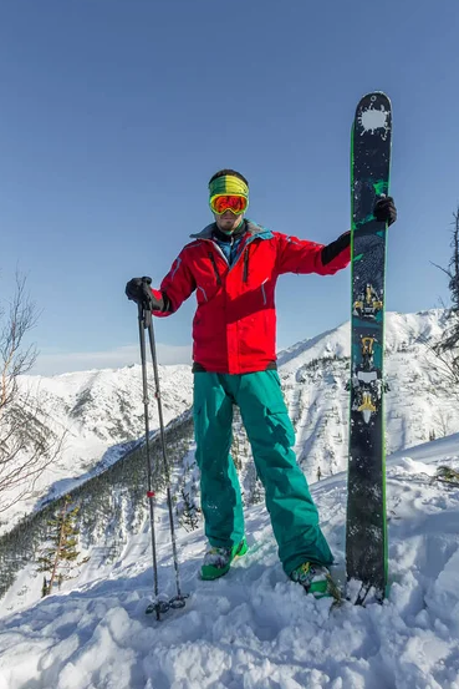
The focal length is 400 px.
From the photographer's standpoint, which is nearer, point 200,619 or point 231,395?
point 200,619

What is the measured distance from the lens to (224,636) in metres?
2.45

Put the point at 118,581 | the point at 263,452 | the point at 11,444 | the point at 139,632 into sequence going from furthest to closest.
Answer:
the point at 11,444
the point at 118,581
the point at 263,452
the point at 139,632

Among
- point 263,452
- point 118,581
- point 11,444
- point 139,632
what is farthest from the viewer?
point 11,444

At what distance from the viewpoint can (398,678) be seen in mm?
1925

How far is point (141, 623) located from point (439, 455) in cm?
593

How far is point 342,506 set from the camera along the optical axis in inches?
167

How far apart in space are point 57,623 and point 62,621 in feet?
0.11

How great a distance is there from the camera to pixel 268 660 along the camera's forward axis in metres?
2.16

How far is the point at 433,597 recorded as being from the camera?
7.74 feet

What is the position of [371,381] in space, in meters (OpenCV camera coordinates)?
(1.08, 0.28, 3.01)

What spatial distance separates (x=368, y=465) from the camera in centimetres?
290

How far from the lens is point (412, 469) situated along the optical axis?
4971mm

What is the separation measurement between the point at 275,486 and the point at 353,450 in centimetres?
67

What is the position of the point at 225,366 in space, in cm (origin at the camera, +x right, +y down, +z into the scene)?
(-3, 19, 339)

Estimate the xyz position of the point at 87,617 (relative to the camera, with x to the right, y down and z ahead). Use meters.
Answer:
(-1.01, 1.94, 2.91)

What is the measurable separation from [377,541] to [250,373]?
1513 mm

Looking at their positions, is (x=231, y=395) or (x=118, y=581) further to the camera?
(x=118, y=581)

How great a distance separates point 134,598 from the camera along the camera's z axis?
125 inches

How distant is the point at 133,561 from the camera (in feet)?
24.2

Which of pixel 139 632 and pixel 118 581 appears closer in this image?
pixel 139 632

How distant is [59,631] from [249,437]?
191cm

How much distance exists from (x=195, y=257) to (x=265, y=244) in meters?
0.65
